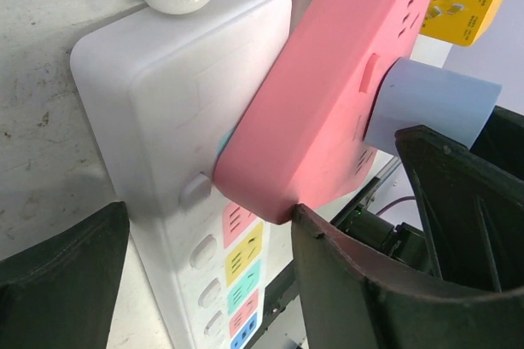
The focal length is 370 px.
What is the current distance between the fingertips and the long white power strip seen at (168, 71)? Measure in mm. The long white power strip seen at (168, 71) is 66 millimetres away.
